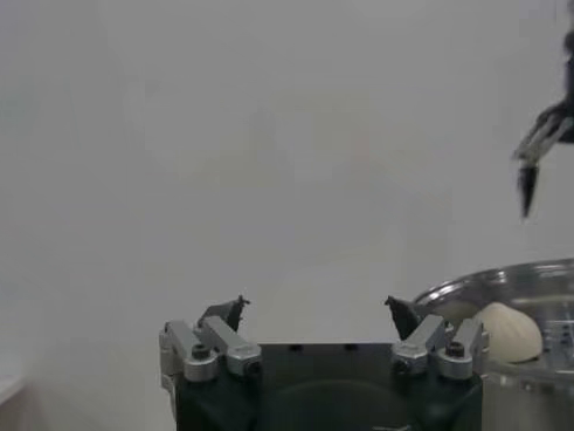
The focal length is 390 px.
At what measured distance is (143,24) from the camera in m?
0.631

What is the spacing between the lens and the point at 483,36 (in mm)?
659

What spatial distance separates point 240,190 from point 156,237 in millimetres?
167

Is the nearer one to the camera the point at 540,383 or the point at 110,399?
the point at 540,383

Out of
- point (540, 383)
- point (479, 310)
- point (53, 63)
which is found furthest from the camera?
point (53, 63)

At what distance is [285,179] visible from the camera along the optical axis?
2.189 feet

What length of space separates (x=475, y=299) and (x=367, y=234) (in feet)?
0.819

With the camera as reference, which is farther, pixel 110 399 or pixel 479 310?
pixel 110 399

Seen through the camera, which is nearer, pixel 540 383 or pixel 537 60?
pixel 540 383

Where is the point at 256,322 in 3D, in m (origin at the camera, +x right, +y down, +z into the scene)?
(-0.054, 0.192, 0.693)

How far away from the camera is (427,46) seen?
0.656 m

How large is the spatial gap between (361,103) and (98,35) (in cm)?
44.8

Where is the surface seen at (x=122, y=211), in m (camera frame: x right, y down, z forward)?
(-0.281, -0.007, 0.662)

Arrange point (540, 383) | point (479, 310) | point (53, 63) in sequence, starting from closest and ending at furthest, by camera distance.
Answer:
1. point (540, 383)
2. point (479, 310)
3. point (53, 63)

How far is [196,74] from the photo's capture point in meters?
0.643

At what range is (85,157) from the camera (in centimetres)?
65.0

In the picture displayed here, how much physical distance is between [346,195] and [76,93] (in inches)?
18.97

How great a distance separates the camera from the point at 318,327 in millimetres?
698

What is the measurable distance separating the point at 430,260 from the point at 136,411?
60.4 cm

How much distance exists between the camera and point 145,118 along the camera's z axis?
0.647m

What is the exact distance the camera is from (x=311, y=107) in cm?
65.7

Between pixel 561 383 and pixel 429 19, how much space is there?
24.19 inches

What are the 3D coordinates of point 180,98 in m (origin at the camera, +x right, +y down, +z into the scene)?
(-0.177, -0.194, 0.646)
